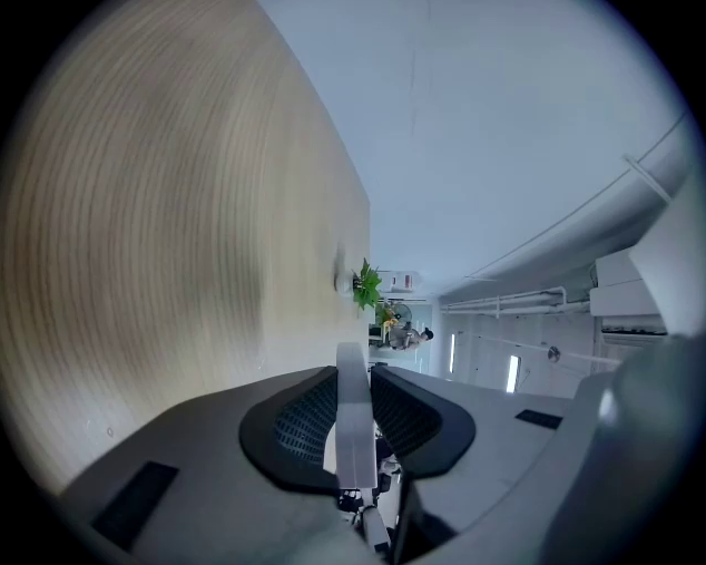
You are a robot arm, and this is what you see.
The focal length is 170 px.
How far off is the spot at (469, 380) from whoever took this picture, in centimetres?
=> Roughly 436.1 centimetres from the viewpoint.
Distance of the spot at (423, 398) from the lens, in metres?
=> Roughly 0.062 metres from the viewpoint.
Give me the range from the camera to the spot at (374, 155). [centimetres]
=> 63.5 centimetres.
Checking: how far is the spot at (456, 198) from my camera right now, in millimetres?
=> I'd say 849 millimetres.
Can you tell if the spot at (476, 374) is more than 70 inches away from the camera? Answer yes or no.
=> yes
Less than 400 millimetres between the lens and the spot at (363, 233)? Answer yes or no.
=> no
